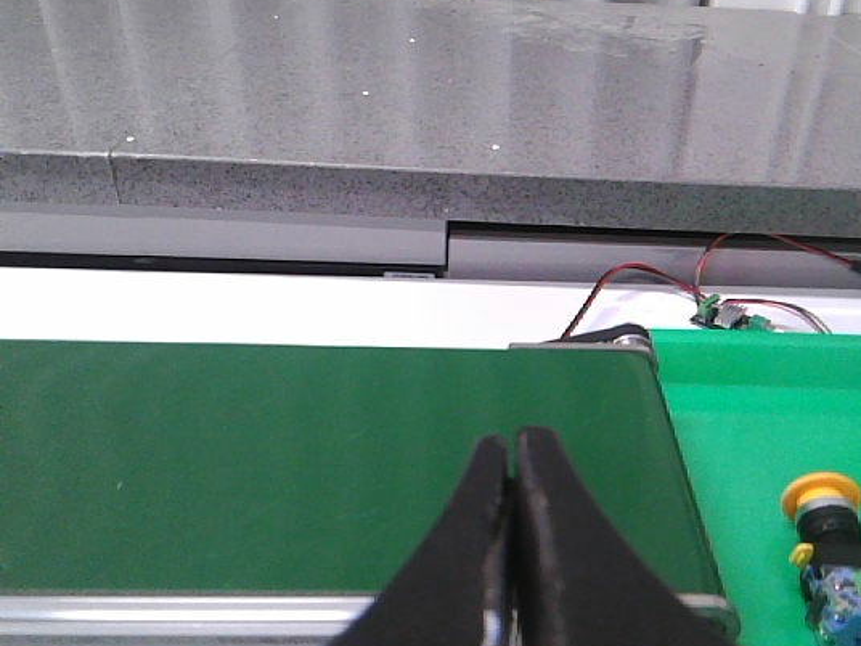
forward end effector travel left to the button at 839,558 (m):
0.186
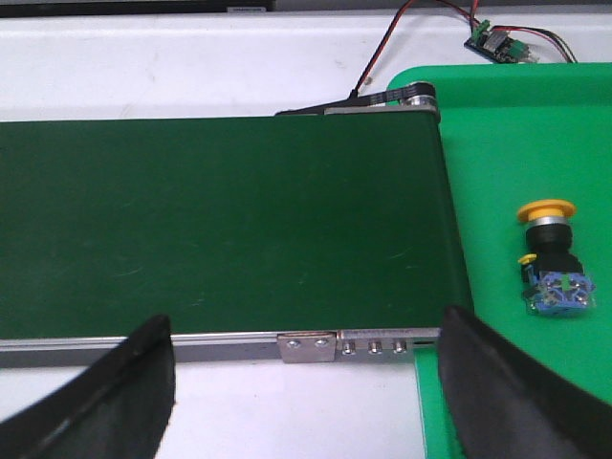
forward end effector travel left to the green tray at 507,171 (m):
0.266
